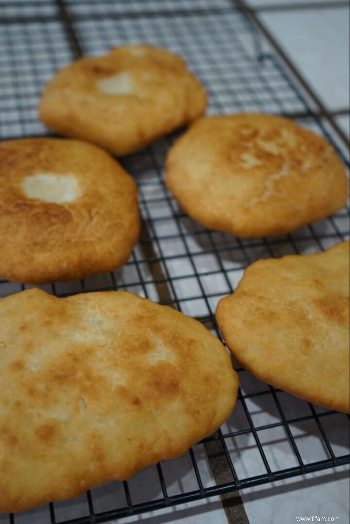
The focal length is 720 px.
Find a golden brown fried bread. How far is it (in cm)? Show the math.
Pixel: (123, 99)
Opposite edges: (40, 108), (203, 89)
Apparent size = √((203 − 40)² + (108 − 89)²) = 164 px
Real size ≈ 11.0 cm
Distance = focal length × real size / apparent size = 720 × 11.0 / 164 = 48.3 cm
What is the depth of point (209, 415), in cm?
35.1
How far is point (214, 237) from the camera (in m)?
0.45
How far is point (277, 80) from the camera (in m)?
0.58
